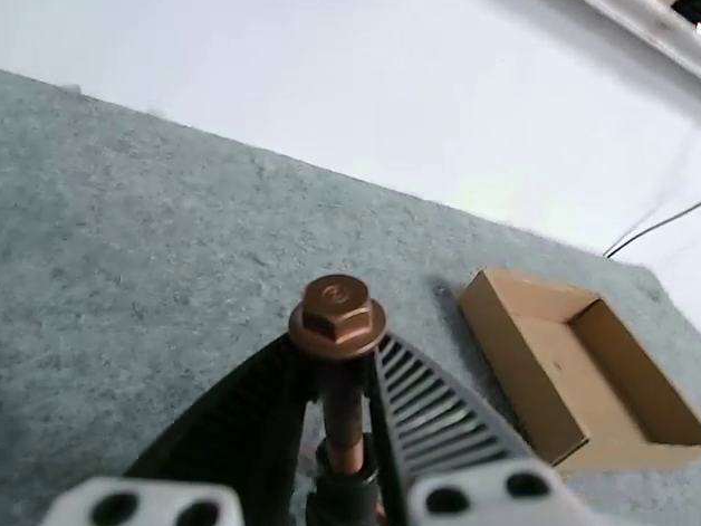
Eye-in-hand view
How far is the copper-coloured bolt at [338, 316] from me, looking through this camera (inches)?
4.4 inches
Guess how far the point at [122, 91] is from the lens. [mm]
411 millimeters
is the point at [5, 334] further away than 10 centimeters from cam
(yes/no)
yes
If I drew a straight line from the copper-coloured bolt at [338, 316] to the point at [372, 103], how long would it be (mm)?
390 millimeters
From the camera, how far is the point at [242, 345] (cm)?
28.5 centimeters
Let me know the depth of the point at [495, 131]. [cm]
51.7 centimeters
